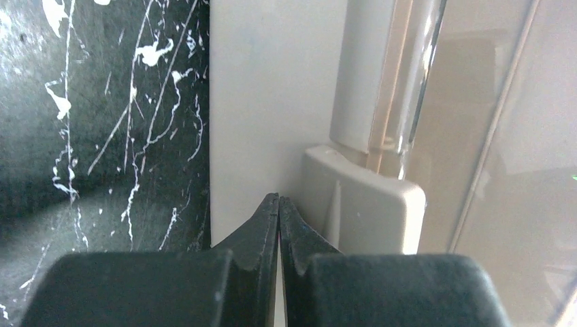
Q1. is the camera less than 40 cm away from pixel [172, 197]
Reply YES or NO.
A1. YES

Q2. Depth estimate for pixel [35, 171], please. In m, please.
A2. ~0.115 m

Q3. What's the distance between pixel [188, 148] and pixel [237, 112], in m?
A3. ~0.039 m

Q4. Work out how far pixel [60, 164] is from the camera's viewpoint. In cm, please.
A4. ~12.2 cm

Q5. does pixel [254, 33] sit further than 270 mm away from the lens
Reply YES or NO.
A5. NO

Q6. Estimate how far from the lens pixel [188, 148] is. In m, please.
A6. ~0.180 m

